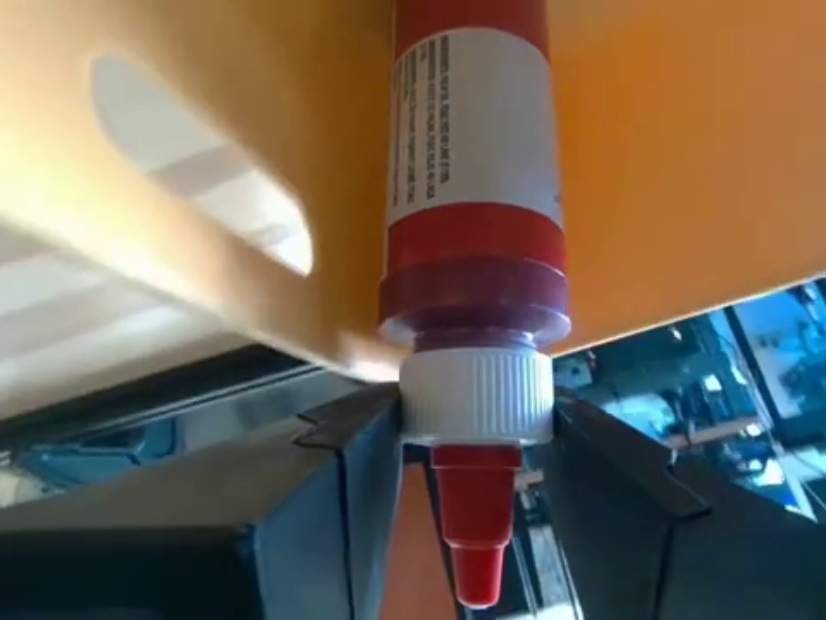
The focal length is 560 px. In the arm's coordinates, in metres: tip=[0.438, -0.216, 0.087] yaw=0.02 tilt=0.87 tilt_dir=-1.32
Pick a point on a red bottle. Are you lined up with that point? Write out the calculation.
Red bottle: pixel (474, 207)
Where the gripper would land if lowered vertically: (367, 59)
Gap right in the picture ≈ 0.007 m
Gap up in the picture ≈ 0.027 m (as if seen from straight overhead; perspective puts the point's pixel below the landing spot)
Picture right, in the arm's axes = (cos(yaw), sin(yaw)) = (cos(0.02), sin(0.02)) = (1.000, 0.020)
Picture up, in the arm's axes = (-sin(yaw), cos(yaw)) = (-0.020, 1.000)
Move = gap right × picture right + gap up × picture up = 0.007 × (1.000, 0.020) + 0.027 × (-0.020, 1.000) = (0.006, 0.027) m
New position = tip + move = (0.438, -0.216) + (0.006, 0.027) = (0.444, -0.189) m
Distance to move = √(0.006² + 0.027²) = 0.028 m
Lined up (within 0.02 m)? 0.028 ≥ 0.02, so no
